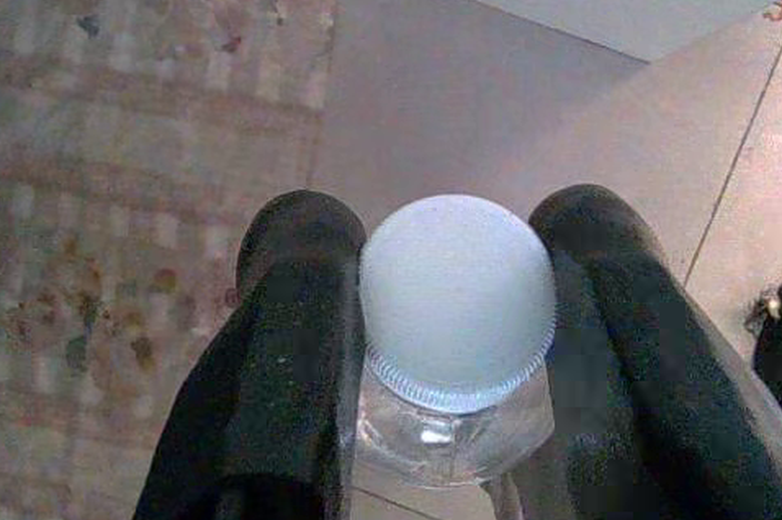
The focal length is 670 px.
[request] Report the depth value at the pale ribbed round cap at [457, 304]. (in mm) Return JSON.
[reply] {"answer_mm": 83}
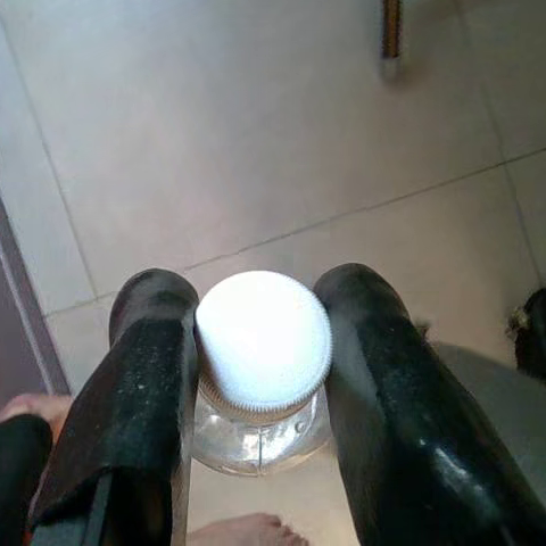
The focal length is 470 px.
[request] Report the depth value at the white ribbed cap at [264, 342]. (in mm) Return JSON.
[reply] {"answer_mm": 81}
